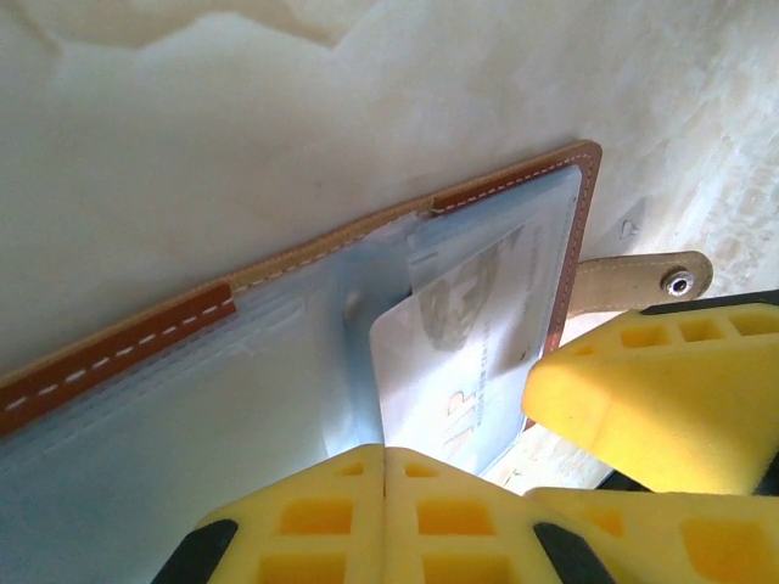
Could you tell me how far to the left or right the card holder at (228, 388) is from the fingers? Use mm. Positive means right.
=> -27
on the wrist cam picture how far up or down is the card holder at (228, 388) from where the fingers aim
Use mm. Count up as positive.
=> 23
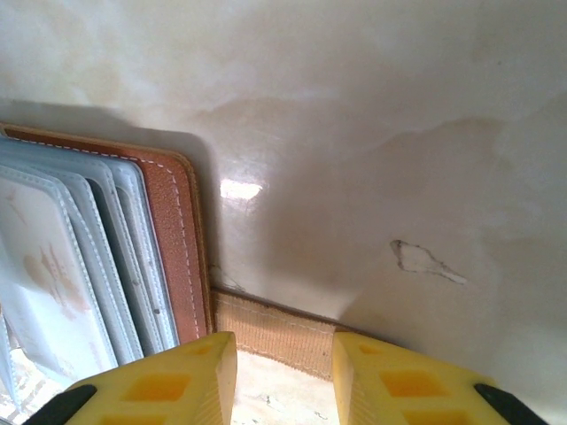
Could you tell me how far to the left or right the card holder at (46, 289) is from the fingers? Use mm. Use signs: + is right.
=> -70
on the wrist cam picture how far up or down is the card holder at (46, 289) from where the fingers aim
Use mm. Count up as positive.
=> 9
